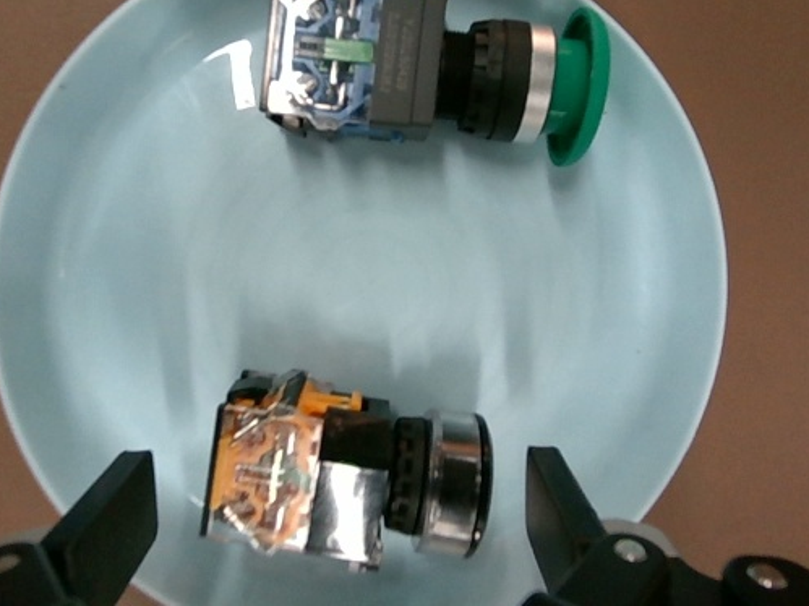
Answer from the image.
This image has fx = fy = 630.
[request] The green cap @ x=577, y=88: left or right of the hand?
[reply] right
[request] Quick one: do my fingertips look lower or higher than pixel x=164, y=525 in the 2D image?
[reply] higher
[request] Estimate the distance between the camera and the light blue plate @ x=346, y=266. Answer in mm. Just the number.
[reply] 170
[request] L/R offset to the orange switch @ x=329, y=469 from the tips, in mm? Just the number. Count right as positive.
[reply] -2
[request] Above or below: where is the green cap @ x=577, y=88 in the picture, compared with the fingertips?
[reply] above
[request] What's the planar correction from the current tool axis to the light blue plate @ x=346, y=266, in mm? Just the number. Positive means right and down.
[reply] +0, -50
